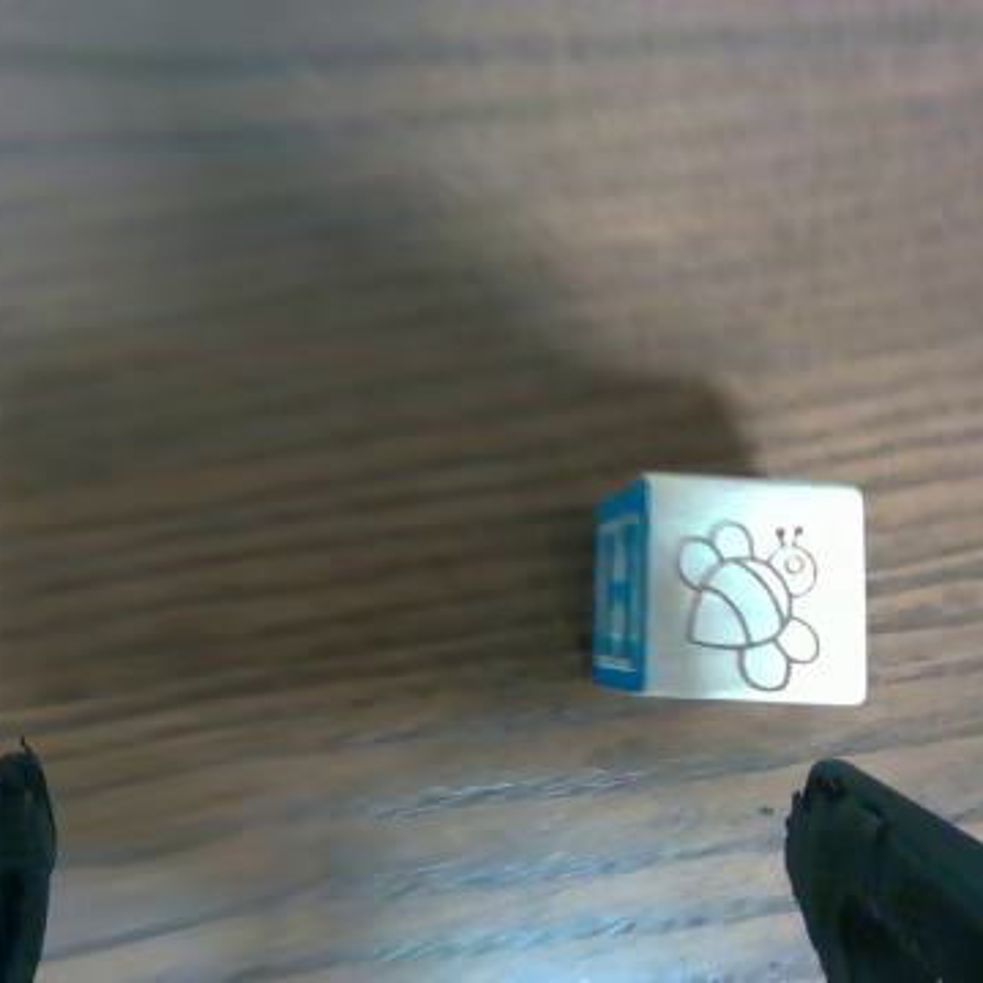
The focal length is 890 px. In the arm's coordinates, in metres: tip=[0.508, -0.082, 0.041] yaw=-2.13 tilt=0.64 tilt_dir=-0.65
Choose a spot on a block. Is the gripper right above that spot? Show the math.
Block: pixel (730, 555)
Spot straight below the gripper: (398, 757)
Error right in the picture ≈ 0.043 m
Error up in the picture ≈ 0.029 m
Picture right, in the arm's axes = (cos(yaw), sin(yaw)) = (cos(-2.13), sin(-2.13)) = (-0.531, -0.848)
Picture up, in the arm's axes = (-sin(yaw), cos(yaw)) = (0.848, -0.531)
Move = error right * picture right + error up * picture up = 0.043 * (-0.531, -0.848) + 0.029 * (0.848, -0.531) = (0.002, -0.052) m
New position = tip + move = (0.508, -0.082) + (0.002, -0.052) = (0.510, -0.134) m
Distance to move = sqrt(0.002^2 + (-0.052)^2) = 0.052 m
Lined up (within 0.02 m)? 0.052 >= 0.02, so no
